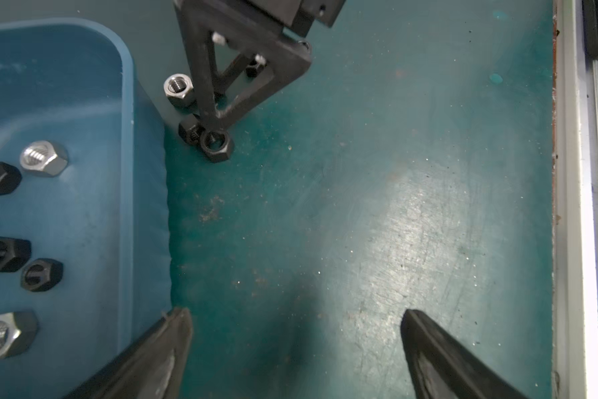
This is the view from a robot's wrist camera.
If someone crossed the silver nut at (x=44, y=155) over to the gripper's opposite side, would it move left or right as seen by the camera?
Answer:
Right.
If the gripper moved right, as seen from its wrist camera, would that carry it toward the silver nut at (x=44, y=155)?
Answer:
No.
